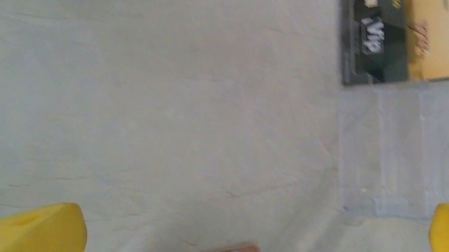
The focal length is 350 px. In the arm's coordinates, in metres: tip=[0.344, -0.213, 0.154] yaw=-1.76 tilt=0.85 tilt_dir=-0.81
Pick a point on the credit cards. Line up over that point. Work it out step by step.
Credit cards: pixel (436, 25)
Where the gripper would land: (131, 191)
Error right in the image ≈ 0.216 m
Error up in the image ≈ 0.125 m
Image right, in the arm's axes = (cos(yaw), sin(yaw)) = (cos(-1.76), sin(-1.76)) = (-0.188, -0.982)
Image up, in the arm's axes = (-sin(yaw), cos(yaw)) = (0.982, -0.188)
Move = error right × image right + error up × image up = 0.216 × (-0.188, -0.982) + 0.125 × (0.982, -0.188) = (0.082, -0.236) m
Goal = tip + move = (0.344, -0.213) + (0.082, -0.236) = (0.426, -0.449) m
Distance to move = √(0.082² + (-0.236)²) = 0.250 m
Already lined up (within 0.02 m)? 0.250 ≥ 0.02, so no
